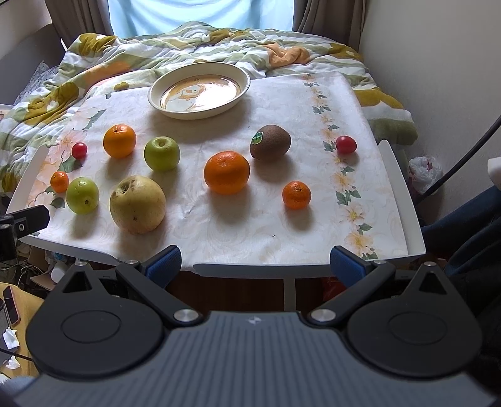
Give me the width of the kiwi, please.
4.7 cm
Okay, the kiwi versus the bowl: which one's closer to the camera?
The kiwi
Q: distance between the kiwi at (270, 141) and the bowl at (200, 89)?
22.0 cm
